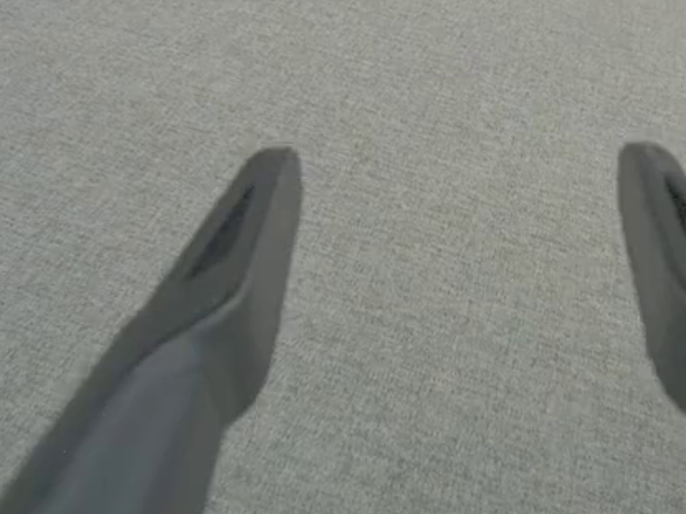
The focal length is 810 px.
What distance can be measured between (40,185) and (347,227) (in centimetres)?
9.9

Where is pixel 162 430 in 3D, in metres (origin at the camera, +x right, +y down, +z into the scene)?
(-0.016, 0.015, 0.078)

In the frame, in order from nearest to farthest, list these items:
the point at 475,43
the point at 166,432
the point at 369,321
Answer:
the point at 166,432 → the point at 369,321 → the point at 475,43

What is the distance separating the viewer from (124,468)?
7.4 centimetres

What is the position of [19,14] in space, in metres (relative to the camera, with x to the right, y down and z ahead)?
(-0.134, -0.101, 0.335)

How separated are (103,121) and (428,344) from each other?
0.142 meters

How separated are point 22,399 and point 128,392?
15.4 cm

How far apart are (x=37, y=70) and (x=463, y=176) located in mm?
165

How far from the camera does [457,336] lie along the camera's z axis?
0.238 meters

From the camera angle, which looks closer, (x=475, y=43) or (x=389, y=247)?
(x=389, y=247)

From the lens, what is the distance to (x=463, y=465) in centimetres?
21.5

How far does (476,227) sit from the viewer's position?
0.264 meters

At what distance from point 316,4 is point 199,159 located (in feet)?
0.379

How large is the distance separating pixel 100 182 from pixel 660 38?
0.261 meters

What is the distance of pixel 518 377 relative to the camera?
23.0 centimetres

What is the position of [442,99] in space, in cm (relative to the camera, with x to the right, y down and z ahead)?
(3.9, -6.2, 30.8)

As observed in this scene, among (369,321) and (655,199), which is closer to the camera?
(655,199)

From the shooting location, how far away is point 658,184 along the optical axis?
95 mm

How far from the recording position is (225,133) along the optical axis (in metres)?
0.287

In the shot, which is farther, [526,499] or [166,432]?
[526,499]

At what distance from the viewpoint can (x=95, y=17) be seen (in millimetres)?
335

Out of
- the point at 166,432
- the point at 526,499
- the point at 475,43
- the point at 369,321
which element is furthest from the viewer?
the point at 475,43

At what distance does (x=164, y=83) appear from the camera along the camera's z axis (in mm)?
306
